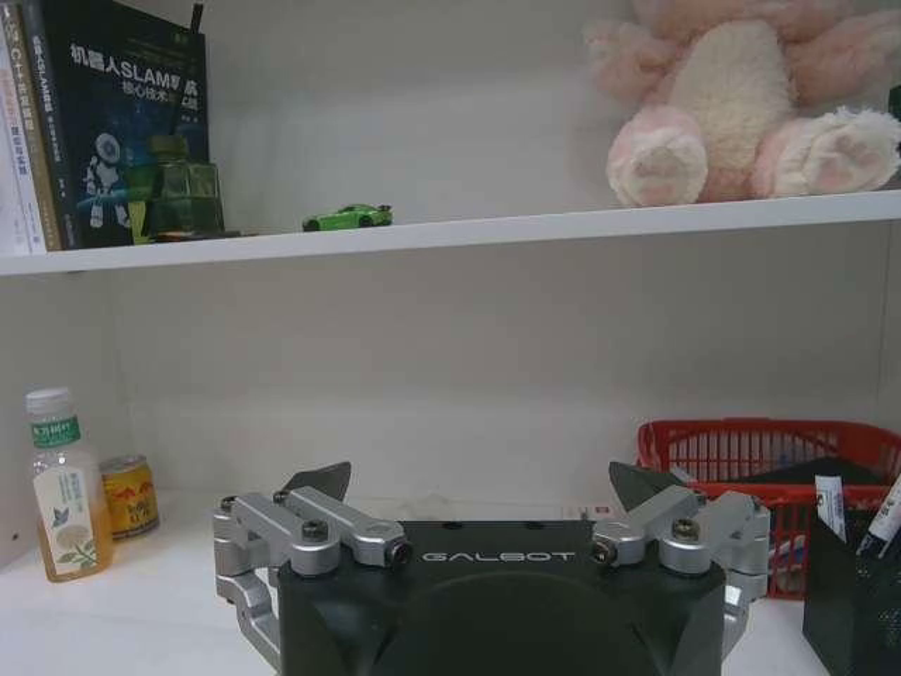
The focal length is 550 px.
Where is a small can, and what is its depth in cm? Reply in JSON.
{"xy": [128, 493], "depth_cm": 65.8}
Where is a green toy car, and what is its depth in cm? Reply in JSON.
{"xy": [348, 217], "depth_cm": 49.0}
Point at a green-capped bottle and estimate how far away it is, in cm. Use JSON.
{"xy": [64, 486], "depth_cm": 57.6}
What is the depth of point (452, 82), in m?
0.626
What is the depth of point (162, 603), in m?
0.535
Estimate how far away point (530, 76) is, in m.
0.606
